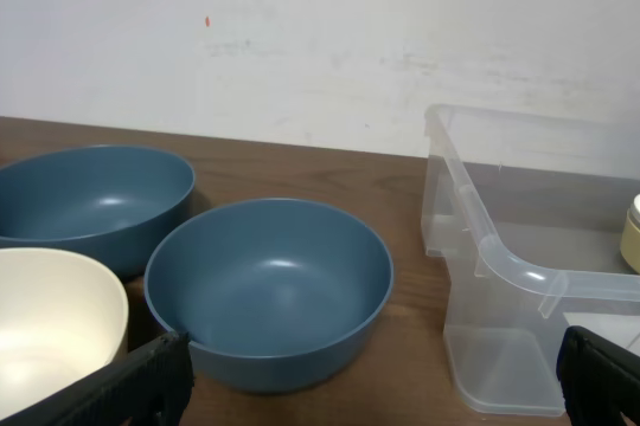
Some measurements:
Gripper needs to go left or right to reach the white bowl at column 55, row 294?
Relative to the gripper, the white bowl at column 55, row 294 is on the left.
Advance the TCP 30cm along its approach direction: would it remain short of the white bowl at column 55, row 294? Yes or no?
no
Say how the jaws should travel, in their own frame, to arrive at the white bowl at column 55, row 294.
The hand-frame displacement from the fingertips to the white bowl at column 55, row 294 is 21.0cm left, 8.9cm down and 13.5cm forward.
